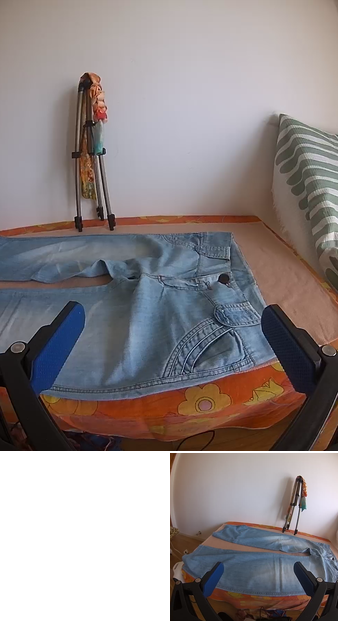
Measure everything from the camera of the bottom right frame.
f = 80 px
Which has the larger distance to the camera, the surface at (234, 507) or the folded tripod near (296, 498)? surface at (234, 507)
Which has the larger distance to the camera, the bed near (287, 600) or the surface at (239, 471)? surface at (239, 471)
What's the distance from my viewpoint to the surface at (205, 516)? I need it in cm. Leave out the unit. 80.1
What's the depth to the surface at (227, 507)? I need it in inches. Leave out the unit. 28.1
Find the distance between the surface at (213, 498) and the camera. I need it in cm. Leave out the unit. 67.9
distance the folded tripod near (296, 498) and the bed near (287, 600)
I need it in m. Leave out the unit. 0.612
